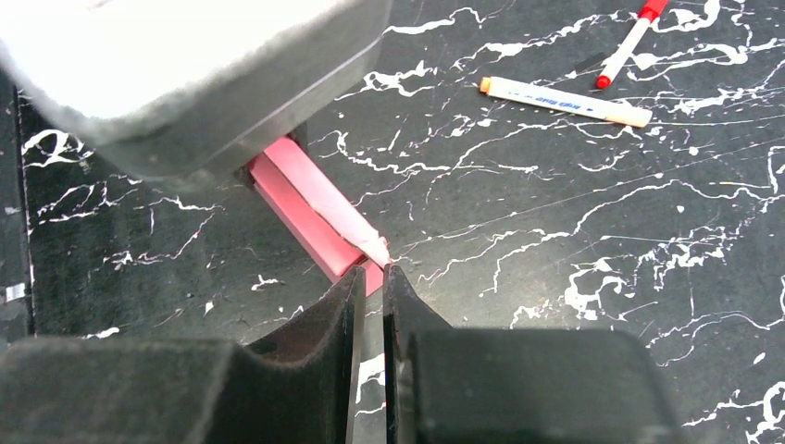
- the white stick near (503, 88) along-axis offset from fingertips (millimetres): 173
- the white stick near (503, 88) lateral position vs fingertips (millimetres; positive means right): 88
